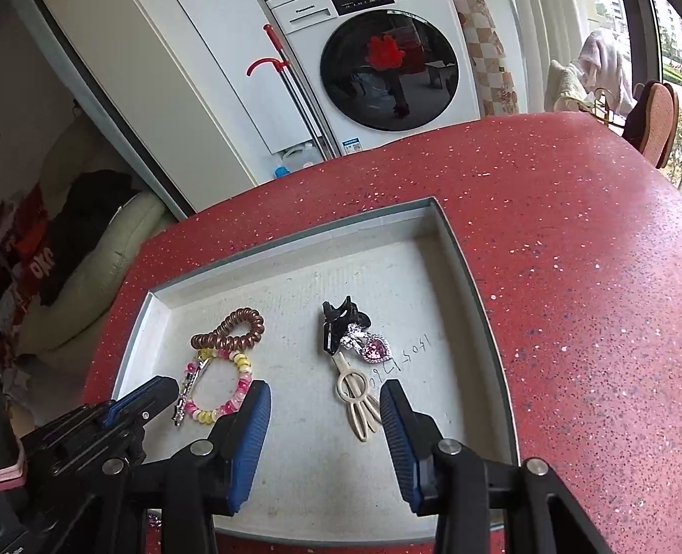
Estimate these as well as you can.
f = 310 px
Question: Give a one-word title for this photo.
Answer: Accessories

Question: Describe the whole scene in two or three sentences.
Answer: A shallow pale box holding a few hair accessories and a beaded bracelet sits on a red speckled table, with black and blue gripper fingers reaching in from the bottom of the view. Behind the table are a white front-loading washing machine and a pale cabinet, with a window at the right.

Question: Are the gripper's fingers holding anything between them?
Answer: No, the space between the fingertips is open and nothing is gripped there.

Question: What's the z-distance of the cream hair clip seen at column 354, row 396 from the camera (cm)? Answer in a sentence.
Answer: The cream hair clip seen at column 354, row 396 sits about 17.3 centimeters away.

